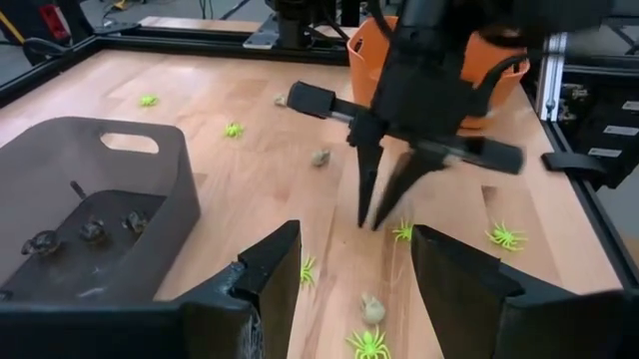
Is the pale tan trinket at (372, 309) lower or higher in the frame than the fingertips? Lower
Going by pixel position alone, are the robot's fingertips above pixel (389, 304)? Yes
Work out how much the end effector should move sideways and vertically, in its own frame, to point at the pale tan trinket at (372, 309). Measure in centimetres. Right: 2.7 cm and down: 11.3 cm
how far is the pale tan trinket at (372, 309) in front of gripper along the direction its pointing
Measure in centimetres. 9.4 cm
